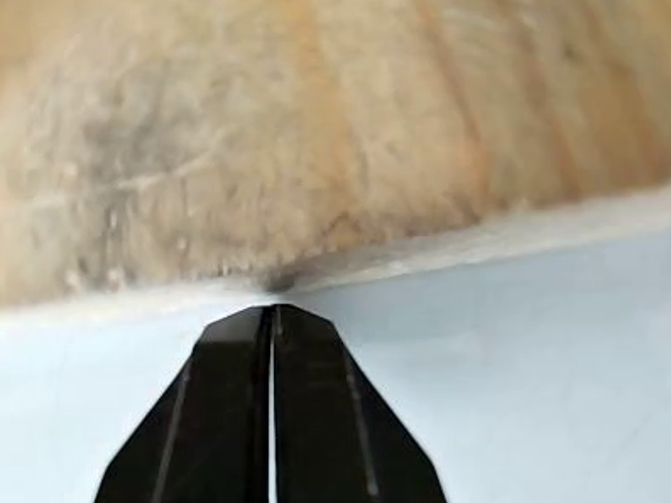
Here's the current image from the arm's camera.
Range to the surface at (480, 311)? 98 mm.
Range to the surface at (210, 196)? 78 mm.
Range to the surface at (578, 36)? 70 mm.
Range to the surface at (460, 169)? 71 mm.
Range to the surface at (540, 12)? 70 mm.
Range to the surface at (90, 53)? 89 mm.
